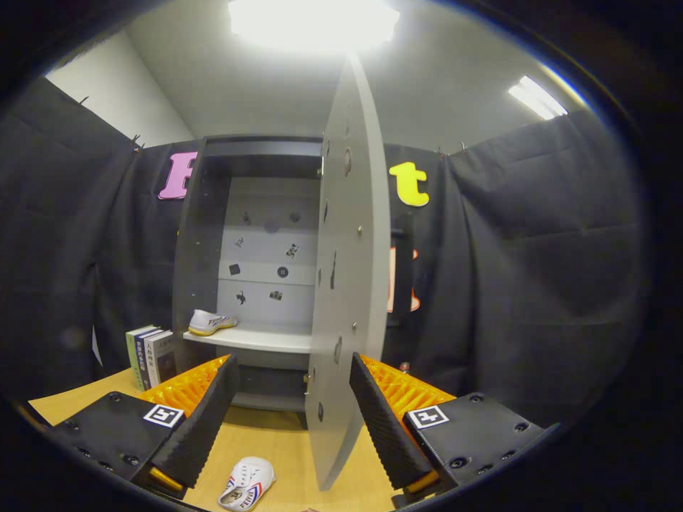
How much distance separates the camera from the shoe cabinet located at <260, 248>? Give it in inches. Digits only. 30
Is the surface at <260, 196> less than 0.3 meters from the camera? no
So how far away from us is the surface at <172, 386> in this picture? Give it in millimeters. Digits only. 74
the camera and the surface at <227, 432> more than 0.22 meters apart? yes
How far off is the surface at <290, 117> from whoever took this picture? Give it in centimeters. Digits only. 192
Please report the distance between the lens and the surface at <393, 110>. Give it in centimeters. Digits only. 173
